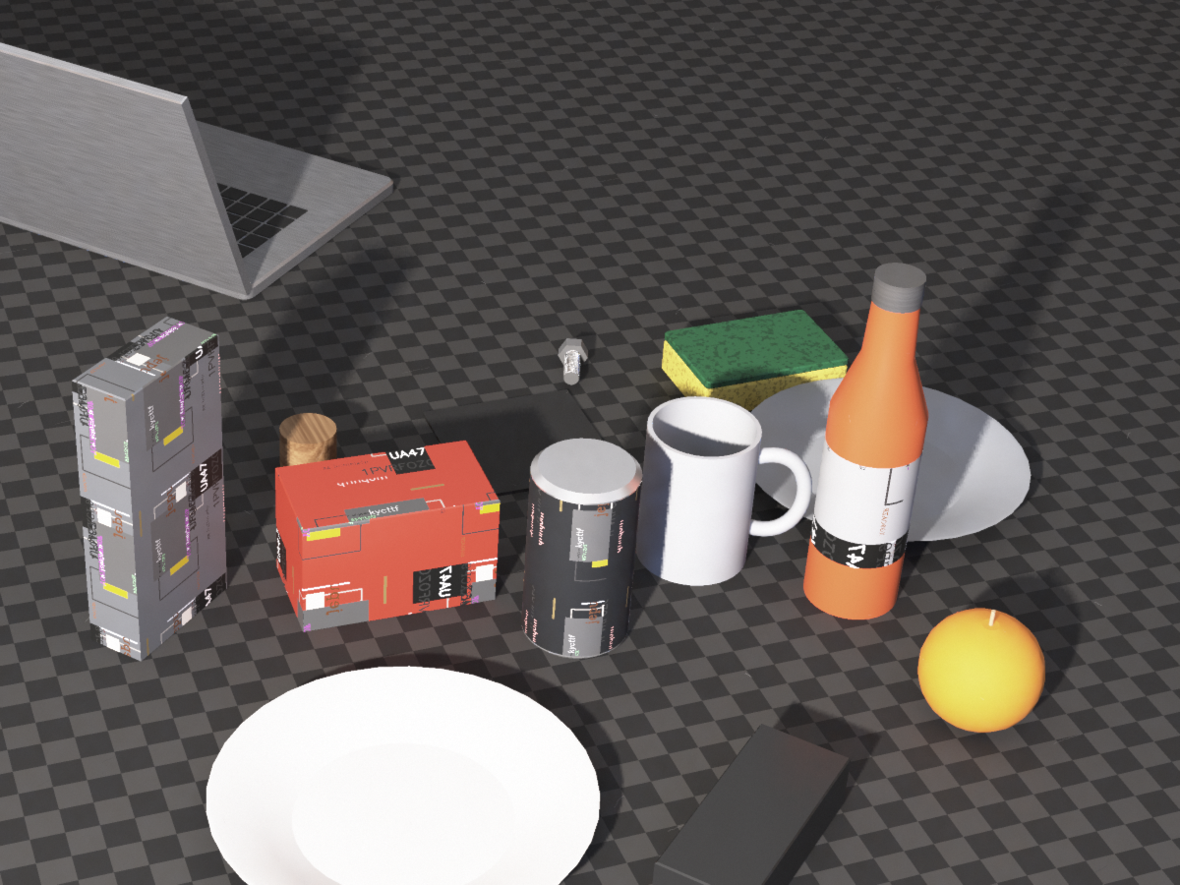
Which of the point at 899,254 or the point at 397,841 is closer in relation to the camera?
the point at 397,841

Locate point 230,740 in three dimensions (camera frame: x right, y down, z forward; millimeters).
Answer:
(-199, 166, 1238)

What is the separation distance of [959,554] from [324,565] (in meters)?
0.423

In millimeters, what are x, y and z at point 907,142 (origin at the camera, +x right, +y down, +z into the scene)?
(282, -267, 1988)

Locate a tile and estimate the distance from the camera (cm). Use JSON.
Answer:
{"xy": [511, 433], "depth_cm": 155.1}

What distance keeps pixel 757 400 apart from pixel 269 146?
1.729 ft

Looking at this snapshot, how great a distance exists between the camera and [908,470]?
4.425 feet

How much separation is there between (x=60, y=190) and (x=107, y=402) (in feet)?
1.633

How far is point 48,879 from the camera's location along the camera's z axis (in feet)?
3.849

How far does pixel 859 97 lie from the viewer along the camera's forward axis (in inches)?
81.13

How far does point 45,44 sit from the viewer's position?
2044 mm

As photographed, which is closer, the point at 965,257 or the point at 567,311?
the point at 567,311

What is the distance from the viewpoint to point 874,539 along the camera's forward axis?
1.369 meters

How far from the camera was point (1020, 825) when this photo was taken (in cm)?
125.5

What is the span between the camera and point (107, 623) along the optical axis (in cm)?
132.3

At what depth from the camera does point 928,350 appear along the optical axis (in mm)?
1687

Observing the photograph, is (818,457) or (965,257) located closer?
(818,457)

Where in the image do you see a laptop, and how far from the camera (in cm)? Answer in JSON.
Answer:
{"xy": [159, 179], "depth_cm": 160.4}

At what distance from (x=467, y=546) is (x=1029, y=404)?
0.485m
